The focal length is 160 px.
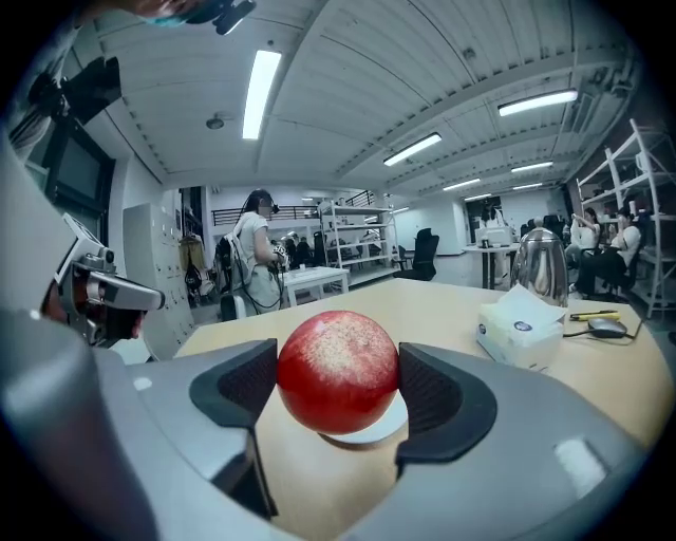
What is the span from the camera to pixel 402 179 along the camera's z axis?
4.194m

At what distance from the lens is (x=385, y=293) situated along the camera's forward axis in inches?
26.01

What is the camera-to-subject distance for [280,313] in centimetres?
58.6

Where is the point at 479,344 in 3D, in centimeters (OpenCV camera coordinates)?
(27.7, 15.8, 23.5)

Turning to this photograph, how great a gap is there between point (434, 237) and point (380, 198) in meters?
2.995

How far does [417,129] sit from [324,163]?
199.5 cm

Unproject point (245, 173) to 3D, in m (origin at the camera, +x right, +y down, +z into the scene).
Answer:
(-1.906, -1.867, 2.725)

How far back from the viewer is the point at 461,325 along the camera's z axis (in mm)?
316

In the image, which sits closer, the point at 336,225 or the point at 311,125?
the point at 311,125

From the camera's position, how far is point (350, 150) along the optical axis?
9.091 feet

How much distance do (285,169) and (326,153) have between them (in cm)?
97.5

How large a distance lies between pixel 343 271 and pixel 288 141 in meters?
2.426

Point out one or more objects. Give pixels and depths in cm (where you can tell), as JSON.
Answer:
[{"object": "plate", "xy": [381, 427]}, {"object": "apple", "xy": [339, 370], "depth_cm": 7.0}]

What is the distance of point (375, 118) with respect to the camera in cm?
189.3

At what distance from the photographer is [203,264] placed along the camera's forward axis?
2.815 m

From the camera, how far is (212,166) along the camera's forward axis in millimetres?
2252

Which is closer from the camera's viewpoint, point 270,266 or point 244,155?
point 270,266

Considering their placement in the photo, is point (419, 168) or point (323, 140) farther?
point (419, 168)
